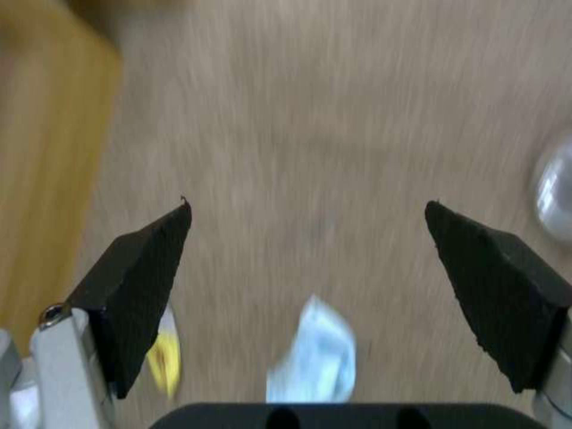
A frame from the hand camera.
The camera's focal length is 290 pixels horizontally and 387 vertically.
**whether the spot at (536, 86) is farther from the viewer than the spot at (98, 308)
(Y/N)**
Y.

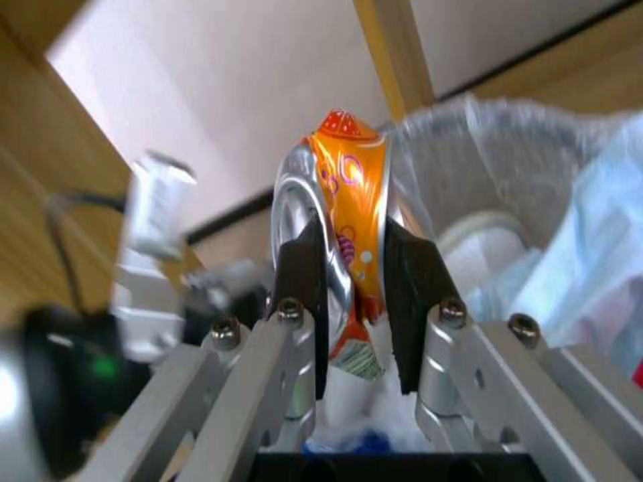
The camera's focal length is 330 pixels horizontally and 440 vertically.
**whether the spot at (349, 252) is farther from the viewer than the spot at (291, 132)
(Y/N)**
N.

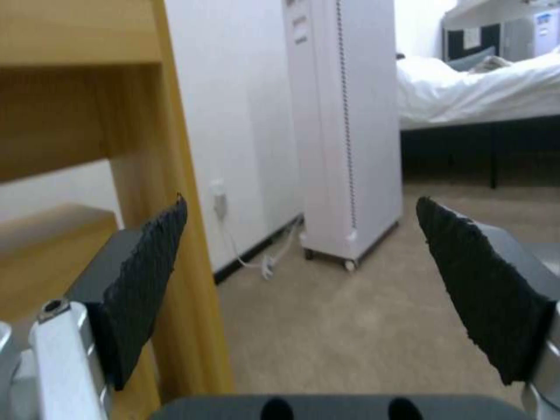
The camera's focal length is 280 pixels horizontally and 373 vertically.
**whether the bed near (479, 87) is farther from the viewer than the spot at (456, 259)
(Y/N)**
Y.

